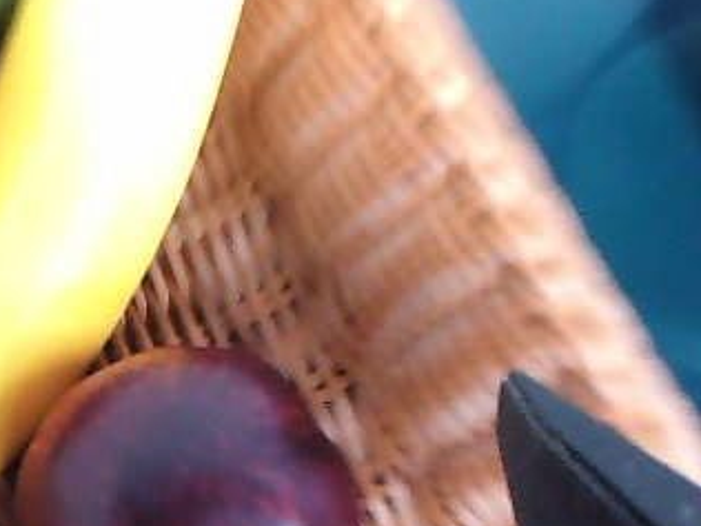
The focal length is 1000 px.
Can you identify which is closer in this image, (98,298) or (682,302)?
(98,298)

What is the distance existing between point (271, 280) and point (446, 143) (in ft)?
0.199

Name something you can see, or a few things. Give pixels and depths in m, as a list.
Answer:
- wicker basket (384,209): 0.208 m
- yellow banana (74,143): 0.180 m
- plum (187,520): 0.155 m

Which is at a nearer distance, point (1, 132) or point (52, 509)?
point (52, 509)

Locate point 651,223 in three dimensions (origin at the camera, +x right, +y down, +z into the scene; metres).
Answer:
(0.074, -0.010, 0.262)

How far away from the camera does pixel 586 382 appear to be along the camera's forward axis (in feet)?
0.603

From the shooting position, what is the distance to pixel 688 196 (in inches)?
10.52

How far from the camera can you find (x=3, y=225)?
7.03 inches

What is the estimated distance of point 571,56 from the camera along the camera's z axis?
27.2 centimetres

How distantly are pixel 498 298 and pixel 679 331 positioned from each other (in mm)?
81

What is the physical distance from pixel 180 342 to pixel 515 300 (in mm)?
78

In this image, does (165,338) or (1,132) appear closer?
(1,132)

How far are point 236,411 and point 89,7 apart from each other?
80 millimetres

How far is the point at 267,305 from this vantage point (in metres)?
0.232

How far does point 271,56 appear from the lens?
0.714ft

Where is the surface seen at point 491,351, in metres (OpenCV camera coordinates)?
(0.026, 0.016, 0.197)

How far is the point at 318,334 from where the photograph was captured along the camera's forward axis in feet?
0.755

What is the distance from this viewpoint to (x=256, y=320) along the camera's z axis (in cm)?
23.1
